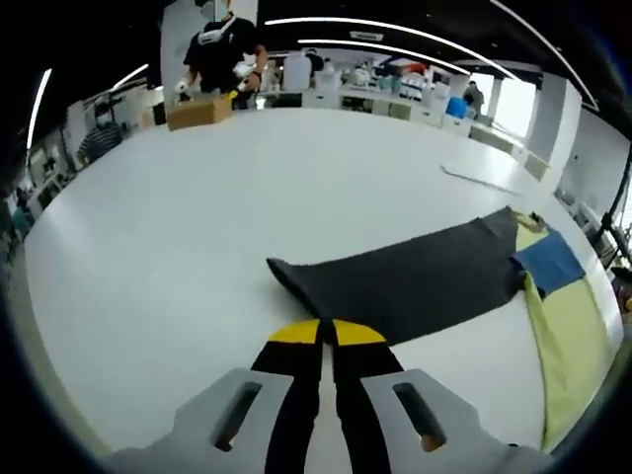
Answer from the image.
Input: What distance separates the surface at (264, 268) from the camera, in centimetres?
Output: 20 centimetres
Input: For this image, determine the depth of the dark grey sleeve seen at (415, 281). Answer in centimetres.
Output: 19 centimetres
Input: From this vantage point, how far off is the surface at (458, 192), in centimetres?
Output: 35 centimetres
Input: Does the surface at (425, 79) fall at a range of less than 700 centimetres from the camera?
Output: yes
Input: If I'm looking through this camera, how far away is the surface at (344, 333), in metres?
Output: 0.10 metres
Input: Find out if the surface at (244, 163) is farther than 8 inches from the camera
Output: yes
